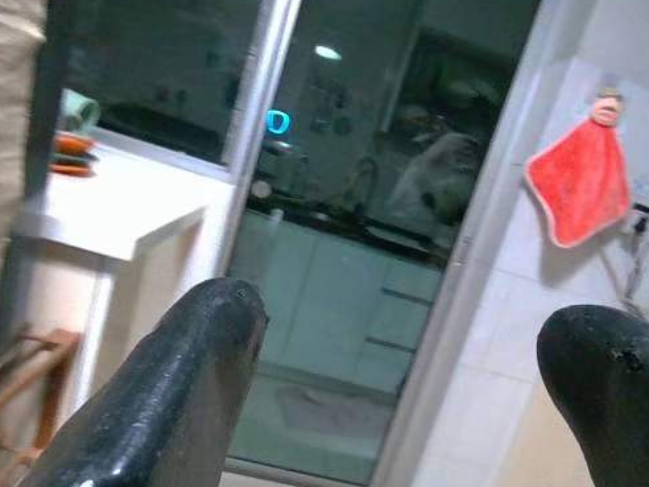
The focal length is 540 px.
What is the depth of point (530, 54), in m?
1.215
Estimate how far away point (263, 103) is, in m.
1.100
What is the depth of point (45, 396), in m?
0.682
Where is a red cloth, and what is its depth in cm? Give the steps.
Position in the image: (578, 178)
Edge pixels: (563, 138), (601, 229)
Apparent span = √((601 − 563)² + (229 − 138)²) = 99 px
Actual span ≈ 20.7 cm
Distance from the camera = focal length × actual span / apparent span = 540 × 20.7 / 99 = 112.9 cm
